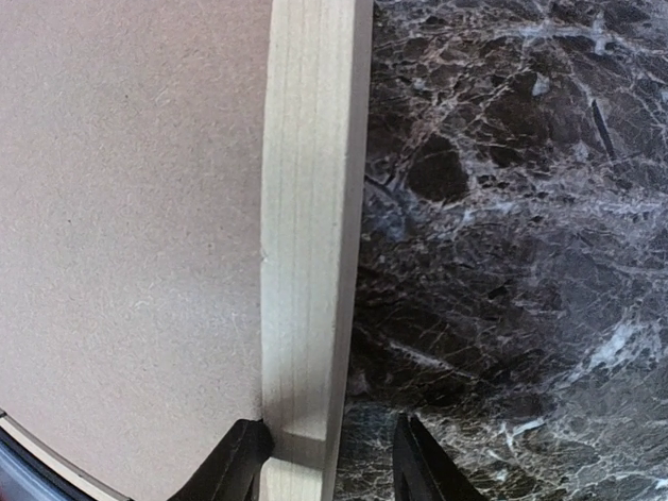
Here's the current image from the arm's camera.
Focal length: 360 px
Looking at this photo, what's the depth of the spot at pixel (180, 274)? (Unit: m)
Measured from the camera, the spot at pixel (180, 274) is 0.100 m away.
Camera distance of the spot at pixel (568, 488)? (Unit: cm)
The estimated depth of the spot at pixel (568, 488) from the camera is 10.3 cm.
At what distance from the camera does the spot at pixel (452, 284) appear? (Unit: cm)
Measured from the camera, the spot at pixel (452, 284) is 9.6 cm away.
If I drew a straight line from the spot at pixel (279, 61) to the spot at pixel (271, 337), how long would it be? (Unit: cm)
The spot at pixel (279, 61) and the spot at pixel (271, 337) are 6.4 cm apart.
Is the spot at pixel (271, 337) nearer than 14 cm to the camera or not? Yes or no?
yes
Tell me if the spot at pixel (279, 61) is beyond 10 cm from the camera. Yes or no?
no
